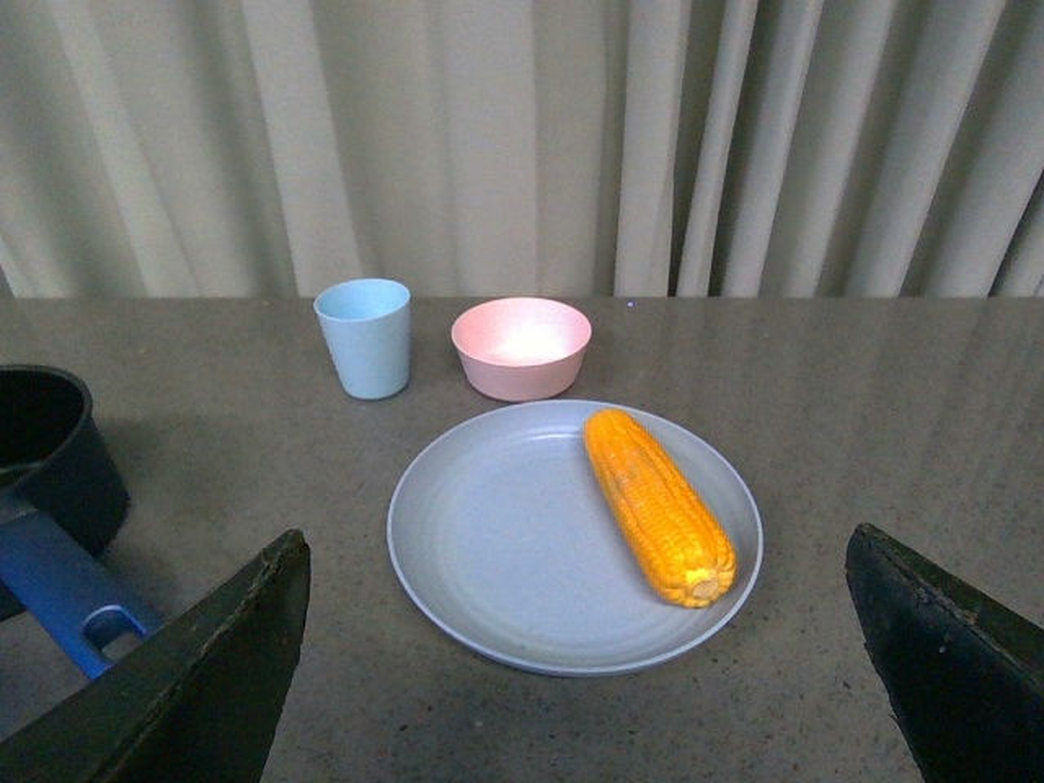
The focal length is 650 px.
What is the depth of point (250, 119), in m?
0.65
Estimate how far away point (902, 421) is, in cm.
51.9
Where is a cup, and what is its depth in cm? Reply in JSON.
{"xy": [376, 371], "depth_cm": 53.1}
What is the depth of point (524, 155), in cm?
61.6
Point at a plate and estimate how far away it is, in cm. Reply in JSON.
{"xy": [509, 550], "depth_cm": 40.0}
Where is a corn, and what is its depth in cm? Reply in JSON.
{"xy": [682, 550], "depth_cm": 34.5}
